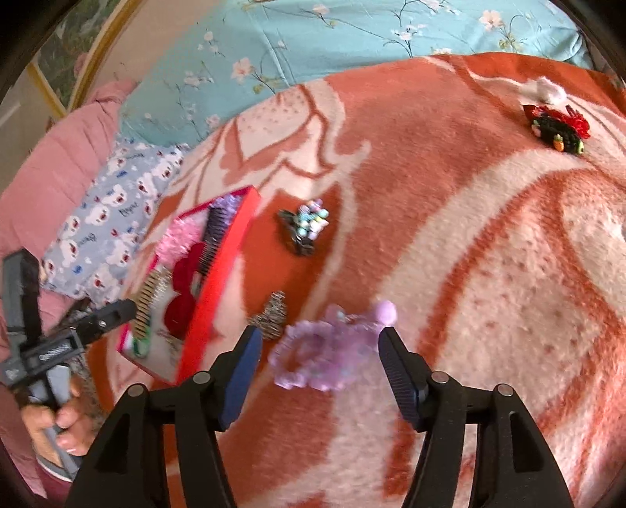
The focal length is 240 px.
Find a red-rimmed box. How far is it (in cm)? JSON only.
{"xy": [220, 280], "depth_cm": 26.3}
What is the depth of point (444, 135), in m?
0.229
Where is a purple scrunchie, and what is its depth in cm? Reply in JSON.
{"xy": [324, 351], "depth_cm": 14.4}
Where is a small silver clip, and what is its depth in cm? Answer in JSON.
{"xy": [272, 317], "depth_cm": 23.1}
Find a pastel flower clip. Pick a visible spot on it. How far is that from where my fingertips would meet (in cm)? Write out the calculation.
Where the fingertips would meet: at (319, 335), depth ~ 12.9 cm
Pastel flower clip: at (307, 227), depth ~ 28.1 cm
Ahead = object depth - fingertip depth = 28.1 - 12.9 = 15.2 cm
Right of the fingertips ~ -1.3 cm
Down from the fingertips ~ -8.5 cm
Distance = sqrt(ahead**2 + right**2 + down**2) = sqrt(15.2**2 + (-1.3)**2 + (-8.5)**2) = 17.5 cm
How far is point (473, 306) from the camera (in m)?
0.125
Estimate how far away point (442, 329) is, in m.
0.127
